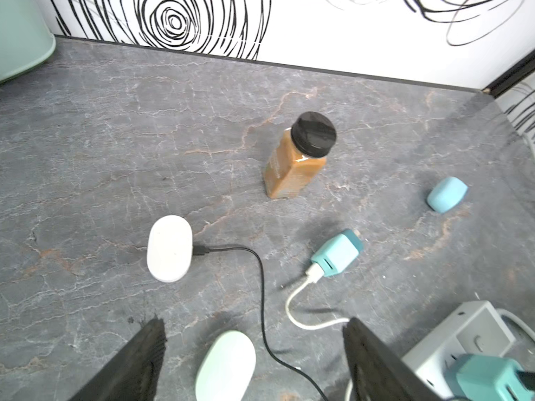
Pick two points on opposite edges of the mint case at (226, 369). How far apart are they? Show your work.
Physical span ≈ 4.3 cm
Endpoints: (203, 360), (250, 379)
Span in the image = √((250 − 203)² + (379 − 360)²) = 51 px
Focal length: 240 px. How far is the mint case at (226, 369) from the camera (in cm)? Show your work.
Distance = focal length × physical span / span in the image = 240 × 4.3 / 51 = 20.2 cm
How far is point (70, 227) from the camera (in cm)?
23.5
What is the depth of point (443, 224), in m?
0.36
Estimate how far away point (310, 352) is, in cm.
24.0
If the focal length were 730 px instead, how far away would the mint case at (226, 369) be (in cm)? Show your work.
Distance = focal length × physical span / span in the image = 730 × 4.3 / 51 = 61.5 cm
